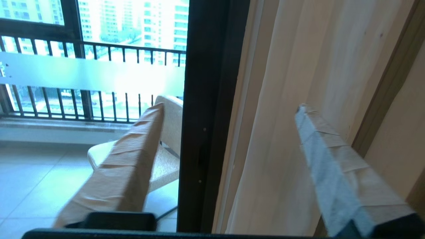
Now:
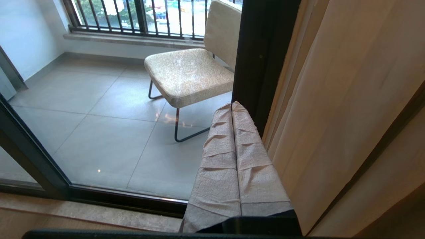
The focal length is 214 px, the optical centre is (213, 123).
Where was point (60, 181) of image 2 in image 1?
out of view
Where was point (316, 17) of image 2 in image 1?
[236, 166]
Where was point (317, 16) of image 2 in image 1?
[237, 165]
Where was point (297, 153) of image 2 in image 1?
out of view
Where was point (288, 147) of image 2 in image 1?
out of view
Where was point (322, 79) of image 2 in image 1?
[246, 220]
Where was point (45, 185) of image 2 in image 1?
out of view
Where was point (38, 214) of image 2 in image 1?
out of view
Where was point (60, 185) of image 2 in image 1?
out of view
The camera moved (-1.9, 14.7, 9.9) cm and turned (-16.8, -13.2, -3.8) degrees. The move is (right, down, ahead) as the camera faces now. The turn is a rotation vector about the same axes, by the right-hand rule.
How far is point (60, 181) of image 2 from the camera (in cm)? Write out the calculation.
Match in image 1: out of view, so can't triangulate
Depth by eye: about 115.8 cm
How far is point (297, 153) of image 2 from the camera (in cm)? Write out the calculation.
Match in image 1: out of view, so can't triangulate
Depth by eye: about 45.3 cm
